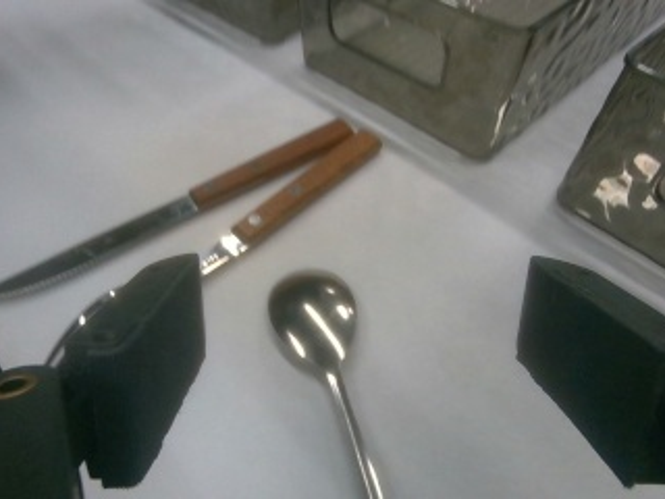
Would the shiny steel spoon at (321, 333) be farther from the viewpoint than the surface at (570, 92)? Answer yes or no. No.
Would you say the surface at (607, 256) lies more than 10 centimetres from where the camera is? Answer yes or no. Yes.
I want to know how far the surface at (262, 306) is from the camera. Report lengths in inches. Estimated at 8.0 inches.
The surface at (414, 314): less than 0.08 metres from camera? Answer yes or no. No.
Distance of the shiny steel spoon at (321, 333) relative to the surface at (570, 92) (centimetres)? About 22.6 centimetres, straight-line.
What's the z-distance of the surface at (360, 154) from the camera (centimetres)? 24.6 centimetres, roughly.
